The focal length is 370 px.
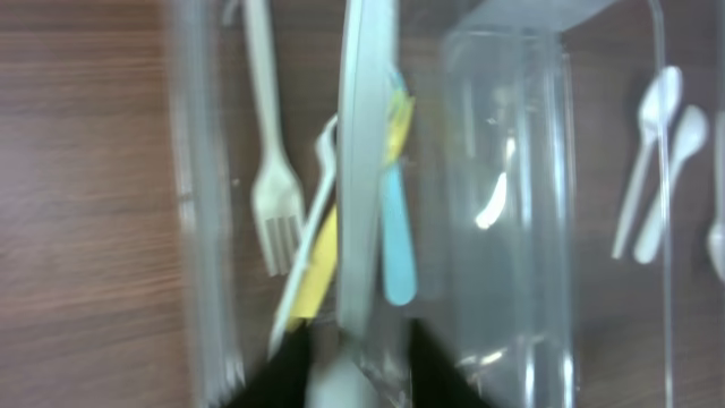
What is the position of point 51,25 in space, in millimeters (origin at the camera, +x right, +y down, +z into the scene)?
(-153, -88, 179)

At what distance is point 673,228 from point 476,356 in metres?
0.234

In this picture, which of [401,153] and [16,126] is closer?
[16,126]

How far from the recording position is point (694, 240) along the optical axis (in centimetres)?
34.7

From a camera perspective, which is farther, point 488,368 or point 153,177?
point 488,368

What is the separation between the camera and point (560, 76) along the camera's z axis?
0.938ft

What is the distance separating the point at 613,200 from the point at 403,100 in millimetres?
209

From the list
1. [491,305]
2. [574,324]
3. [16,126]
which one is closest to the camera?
[16,126]

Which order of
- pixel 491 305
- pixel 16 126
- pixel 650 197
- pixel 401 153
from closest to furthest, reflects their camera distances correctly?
pixel 16 126 < pixel 401 153 < pixel 491 305 < pixel 650 197

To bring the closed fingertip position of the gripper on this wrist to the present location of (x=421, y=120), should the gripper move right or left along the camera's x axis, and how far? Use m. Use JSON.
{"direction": "right", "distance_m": 0.040}

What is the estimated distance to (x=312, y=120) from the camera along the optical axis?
0.728 feet

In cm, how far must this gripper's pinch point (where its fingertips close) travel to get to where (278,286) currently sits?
13.4

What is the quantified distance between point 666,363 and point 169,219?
434mm

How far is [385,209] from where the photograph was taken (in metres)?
0.235

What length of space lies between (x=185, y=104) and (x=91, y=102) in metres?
0.044

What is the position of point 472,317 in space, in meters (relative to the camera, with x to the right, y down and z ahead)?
(0.079, 0.081, 0.265)

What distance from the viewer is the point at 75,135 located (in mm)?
184

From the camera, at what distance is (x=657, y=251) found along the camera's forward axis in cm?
32.9

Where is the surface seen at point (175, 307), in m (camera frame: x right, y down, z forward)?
(-0.103, 0.056, 0.201)

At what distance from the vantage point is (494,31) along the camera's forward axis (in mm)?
263

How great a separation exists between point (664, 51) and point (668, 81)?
36 mm

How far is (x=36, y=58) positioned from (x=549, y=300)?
0.358m

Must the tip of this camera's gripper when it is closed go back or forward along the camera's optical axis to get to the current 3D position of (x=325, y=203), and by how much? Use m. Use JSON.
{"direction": "forward", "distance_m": 0.128}

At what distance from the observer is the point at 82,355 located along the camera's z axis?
0.187 meters

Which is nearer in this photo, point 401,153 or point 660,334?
point 401,153

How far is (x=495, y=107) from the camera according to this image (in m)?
0.266

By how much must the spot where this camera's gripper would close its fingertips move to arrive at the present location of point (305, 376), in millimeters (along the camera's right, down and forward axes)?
(-11, 1, -21)
